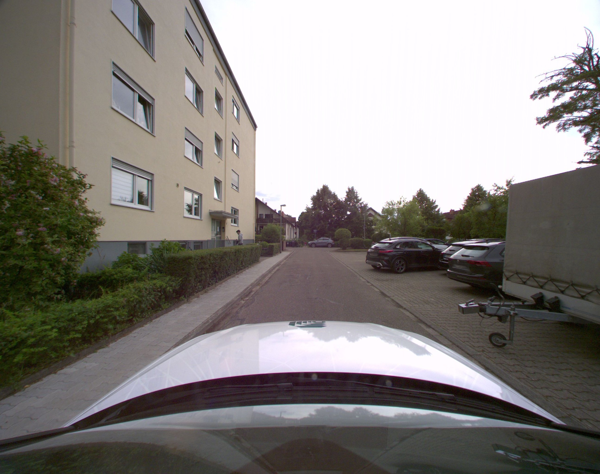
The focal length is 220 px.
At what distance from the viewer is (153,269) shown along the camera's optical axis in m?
5.23

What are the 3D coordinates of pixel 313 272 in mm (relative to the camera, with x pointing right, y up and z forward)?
(413, -1569, 9766)

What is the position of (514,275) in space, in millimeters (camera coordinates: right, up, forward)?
(3624, -687, 3870)

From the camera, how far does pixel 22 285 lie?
367cm

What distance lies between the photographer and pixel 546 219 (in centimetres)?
341

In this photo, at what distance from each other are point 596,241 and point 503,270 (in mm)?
1437

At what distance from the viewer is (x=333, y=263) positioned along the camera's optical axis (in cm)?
1318

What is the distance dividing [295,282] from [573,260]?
6.16 m

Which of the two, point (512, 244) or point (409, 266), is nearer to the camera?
point (512, 244)

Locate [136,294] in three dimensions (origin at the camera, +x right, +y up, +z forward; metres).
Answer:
(-2.73, -0.94, 3.67)

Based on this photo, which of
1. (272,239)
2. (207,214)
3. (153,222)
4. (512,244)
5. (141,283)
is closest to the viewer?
(512,244)

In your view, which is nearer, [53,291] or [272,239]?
[53,291]

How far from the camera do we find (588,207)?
114 inches

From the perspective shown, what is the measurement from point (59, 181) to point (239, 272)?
6.02 metres

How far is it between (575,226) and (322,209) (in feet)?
121

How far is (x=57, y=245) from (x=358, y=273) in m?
8.84

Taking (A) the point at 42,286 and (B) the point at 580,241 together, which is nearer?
(B) the point at 580,241

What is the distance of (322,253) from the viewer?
22.5m

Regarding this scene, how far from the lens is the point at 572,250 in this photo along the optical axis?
3011 millimetres

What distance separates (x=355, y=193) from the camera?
1637 inches

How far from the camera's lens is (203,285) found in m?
5.91

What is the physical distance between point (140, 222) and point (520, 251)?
1000cm

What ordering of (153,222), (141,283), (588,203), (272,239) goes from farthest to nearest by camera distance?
(272,239) → (153,222) → (141,283) → (588,203)
